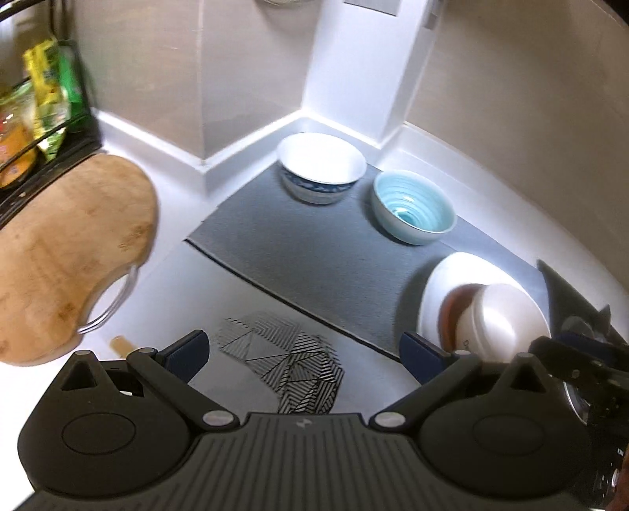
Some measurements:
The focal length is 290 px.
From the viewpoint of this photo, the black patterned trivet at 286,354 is 26.0cm away.
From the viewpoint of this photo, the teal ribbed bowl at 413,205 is 40.7cm away.
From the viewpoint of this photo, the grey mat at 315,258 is 33.6cm away.
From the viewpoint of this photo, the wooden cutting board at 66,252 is 26.6cm away.
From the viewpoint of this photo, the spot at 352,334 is 28.7cm away.
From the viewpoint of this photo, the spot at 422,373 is 11.4cm away.
